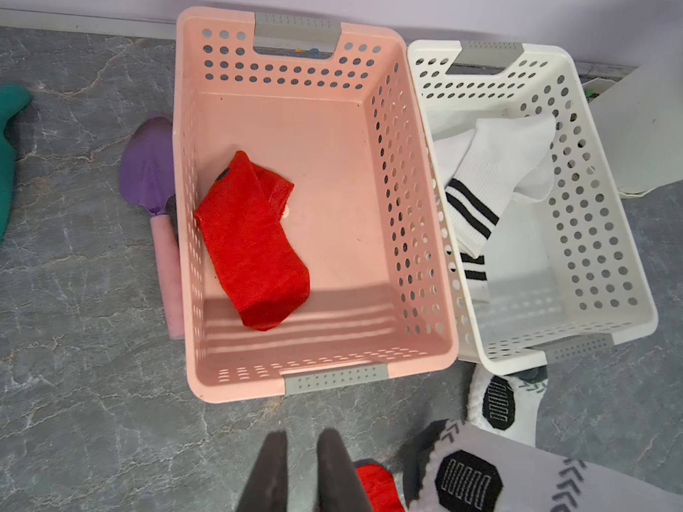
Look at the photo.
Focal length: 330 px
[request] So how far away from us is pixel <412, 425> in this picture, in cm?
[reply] about 34.6 centimeters
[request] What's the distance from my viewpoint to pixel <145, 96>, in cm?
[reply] about 32.1 centimeters
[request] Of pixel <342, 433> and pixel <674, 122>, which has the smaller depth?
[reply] pixel <342, 433>
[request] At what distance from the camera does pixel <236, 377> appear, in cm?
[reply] about 23.8 centimeters
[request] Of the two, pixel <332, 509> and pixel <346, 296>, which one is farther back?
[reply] pixel <346, 296>
